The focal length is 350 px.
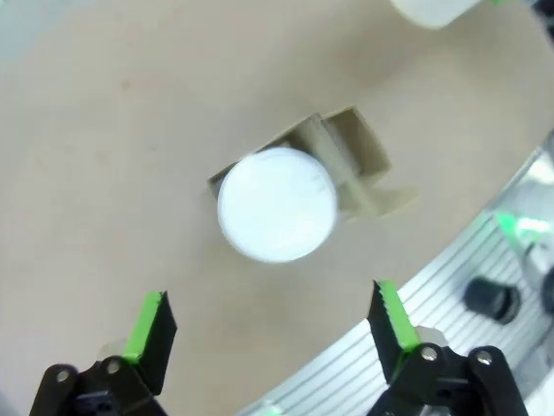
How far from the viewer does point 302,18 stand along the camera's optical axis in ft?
1.457

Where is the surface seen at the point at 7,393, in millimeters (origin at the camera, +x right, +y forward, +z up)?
(-426, 382, -298)

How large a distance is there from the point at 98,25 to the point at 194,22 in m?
0.139

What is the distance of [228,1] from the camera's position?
428mm

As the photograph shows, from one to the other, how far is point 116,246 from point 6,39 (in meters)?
0.376

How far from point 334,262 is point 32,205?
1.364ft

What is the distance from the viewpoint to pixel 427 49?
1.560 ft

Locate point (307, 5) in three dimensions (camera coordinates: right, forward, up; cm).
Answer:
(4.6, 44.5, 28.9)

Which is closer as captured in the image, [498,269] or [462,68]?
[462,68]

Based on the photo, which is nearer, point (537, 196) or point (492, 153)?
point (492, 153)

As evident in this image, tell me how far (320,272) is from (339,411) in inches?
14.19

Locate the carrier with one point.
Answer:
[362, 155]

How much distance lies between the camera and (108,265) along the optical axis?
411mm

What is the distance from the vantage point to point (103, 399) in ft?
0.280

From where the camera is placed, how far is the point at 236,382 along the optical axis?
1.441 ft

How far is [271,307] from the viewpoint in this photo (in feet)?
1.460

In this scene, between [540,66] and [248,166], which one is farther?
[540,66]

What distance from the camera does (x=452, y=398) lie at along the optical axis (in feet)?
0.302
